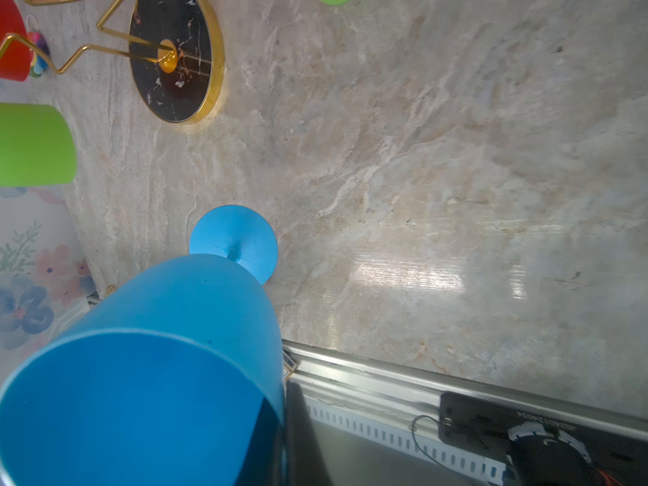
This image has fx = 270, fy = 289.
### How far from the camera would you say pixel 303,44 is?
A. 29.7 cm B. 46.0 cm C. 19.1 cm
A

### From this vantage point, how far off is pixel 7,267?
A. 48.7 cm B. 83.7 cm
A

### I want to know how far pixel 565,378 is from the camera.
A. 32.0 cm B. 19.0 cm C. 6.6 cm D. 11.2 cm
A

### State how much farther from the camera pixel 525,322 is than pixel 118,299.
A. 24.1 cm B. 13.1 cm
A

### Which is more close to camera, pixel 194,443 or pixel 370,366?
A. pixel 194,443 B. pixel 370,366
A

